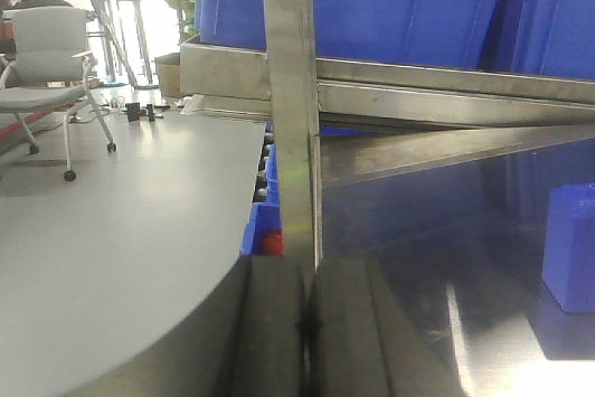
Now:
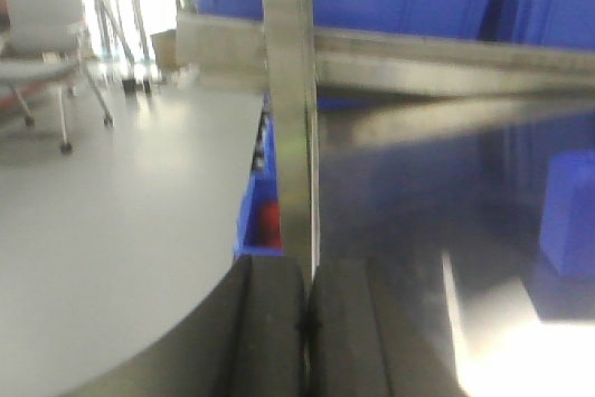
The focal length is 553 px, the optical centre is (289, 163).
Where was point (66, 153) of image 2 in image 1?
[70, 180]
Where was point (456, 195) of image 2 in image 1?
[458, 225]
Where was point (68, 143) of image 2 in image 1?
[72, 170]
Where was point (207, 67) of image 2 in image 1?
[209, 96]
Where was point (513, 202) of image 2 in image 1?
[516, 233]
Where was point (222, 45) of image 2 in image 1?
[224, 74]
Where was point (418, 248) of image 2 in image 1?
[421, 281]
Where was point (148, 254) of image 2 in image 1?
[150, 280]
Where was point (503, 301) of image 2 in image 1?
[507, 337]
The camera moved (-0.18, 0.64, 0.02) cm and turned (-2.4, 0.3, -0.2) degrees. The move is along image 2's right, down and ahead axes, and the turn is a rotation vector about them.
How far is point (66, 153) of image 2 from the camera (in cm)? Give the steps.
Match in image 1: (70, 180)
Lens distortion: small
With the camera's turn undone = (70, 180) rotated by (2.4, -0.3, 0.2) degrees = (67, 156)
Parallax in y = 156 - 153 = 3 px, too small to triangulate
Estimated depth: about 275.3 cm
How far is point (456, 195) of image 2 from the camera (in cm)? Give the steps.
Match in image 1: (458, 225)
Lens distortion: small
With the camera's turn undone = (458, 225) rotated by (2.4, -0.3, 0.2) degrees = (454, 202)
Parallax in y = 202 - 195 = 7 px, too small to triangulate
Estimated depth: about 47.7 cm
